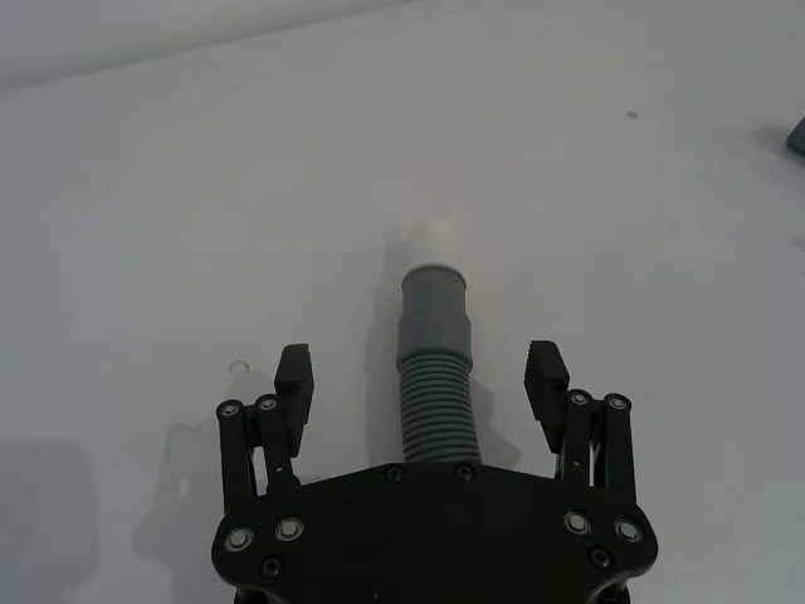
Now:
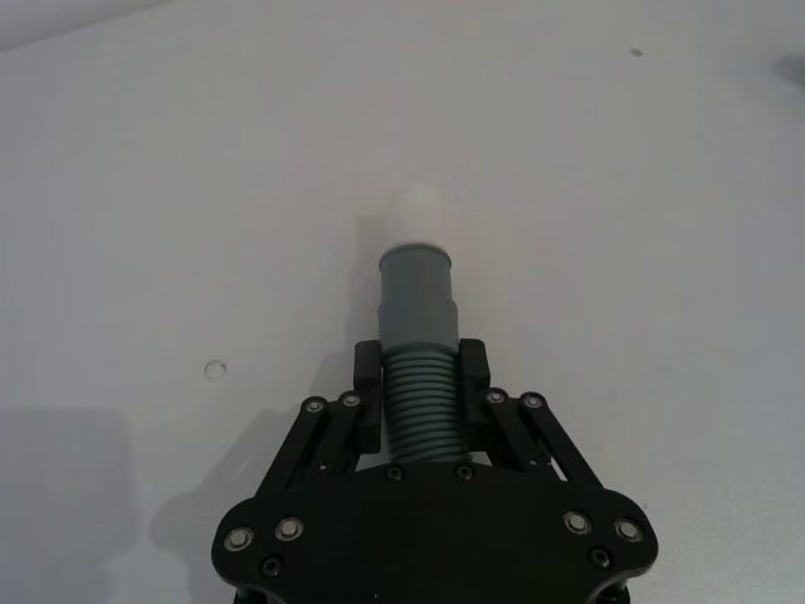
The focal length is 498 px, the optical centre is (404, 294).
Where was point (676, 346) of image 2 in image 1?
[664, 380]
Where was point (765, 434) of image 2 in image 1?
[744, 466]
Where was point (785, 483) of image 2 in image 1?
[762, 511]
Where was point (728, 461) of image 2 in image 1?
[710, 487]
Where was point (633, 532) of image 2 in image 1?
on the gripper
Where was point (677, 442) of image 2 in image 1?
[662, 466]
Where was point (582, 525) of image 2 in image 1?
on the gripper
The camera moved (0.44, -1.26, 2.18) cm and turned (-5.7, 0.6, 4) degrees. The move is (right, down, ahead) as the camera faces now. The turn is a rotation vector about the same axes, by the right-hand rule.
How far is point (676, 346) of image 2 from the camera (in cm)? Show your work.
In image 1: (664, 380)
Lens distortion: small
Without the rotation = (664, 380) rotated by (5.7, -0.6, -4) degrees = (658, 312)
Disparity in y = 312 - 346 = -34 px
Pixels from centre = 312 - 294 = 18 px
Depth = (focal length · move down - pixels from centre · move ahead) / disparity = (498 · (-1.26) - 18 · 2.18) / (-34) = (-627.48 - 39.24) / (-34) = -666.72 / (-34) = 19.6 cm
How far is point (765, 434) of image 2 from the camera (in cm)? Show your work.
In image 1: (744, 466)
Lens distortion: small
Without the rotation = (744, 466) rotated by (5.7, -0.6, -4) degrees = (737, 388)
Disparity in y = 388 - 434 = -46 px
Pixels from centre = 388 - 294 = 94 px
Depth = (focal length · move down - pixels from centre · move ahead) / disparity = (498 · (-1.26) - 94 · 2.18) / (-46) = (-627.48 - 204.92) / (-46) = -832.4 / (-46) = 18.1 cm
